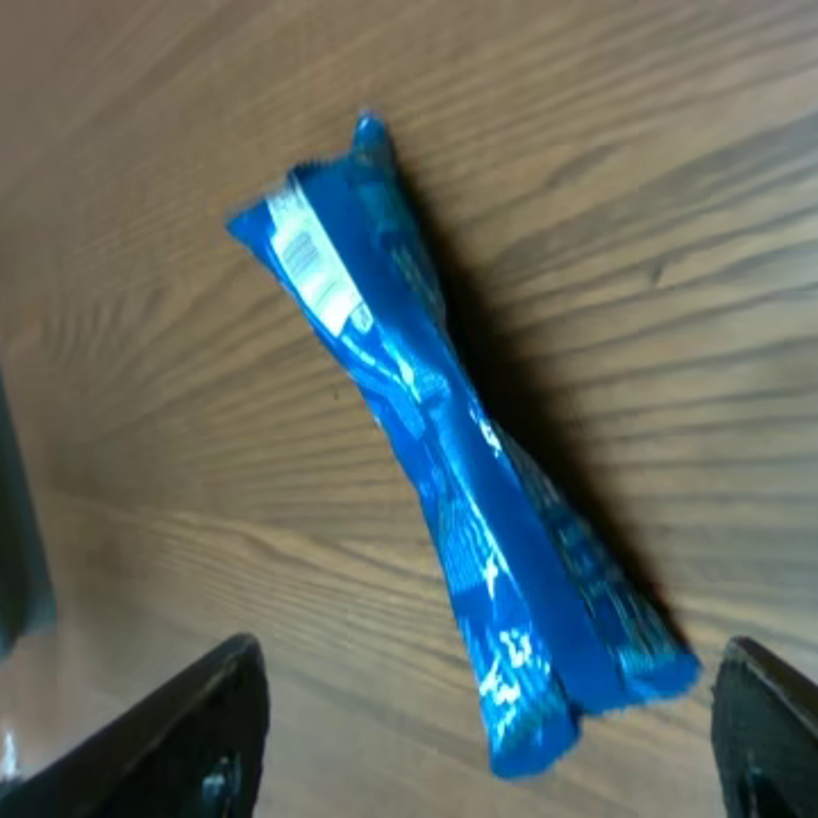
to get to the white barcode label near (319, 276), which way does the gripper go and how far on each axis
(in cm) Reply in plain English.
Answer:
Travel 4.8 cm left, 1.8 cm up and 13.2 cm forward.
Should the end effector go left or right so it's aligned with the long blue foil snack packet near (576, 655)? Reply in plain English.
Answer:
Going by the photo, right.
remaining TCP advance to the long blue foil snack packet near (576, 655) in cm? Reply in plain English.
Answer:
It's 7.3 cm.
